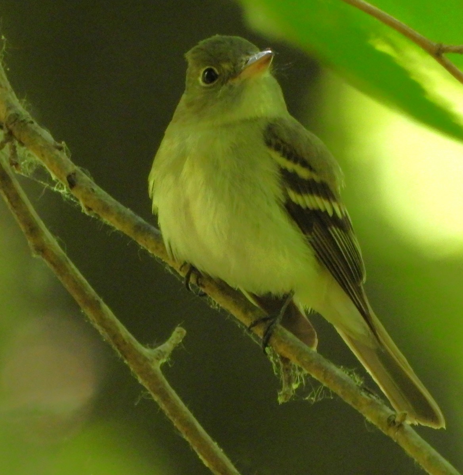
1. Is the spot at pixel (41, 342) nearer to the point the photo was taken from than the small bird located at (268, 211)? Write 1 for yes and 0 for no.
0
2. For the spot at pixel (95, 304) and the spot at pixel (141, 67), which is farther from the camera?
That would be the spot at pixel (141, 67).
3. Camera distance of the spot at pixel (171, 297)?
Maybe 33 centimeters.
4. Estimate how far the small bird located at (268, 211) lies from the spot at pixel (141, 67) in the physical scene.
Close to 9 centimeters.
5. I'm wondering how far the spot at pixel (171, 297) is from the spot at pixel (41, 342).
Roughly 4 centimeters.
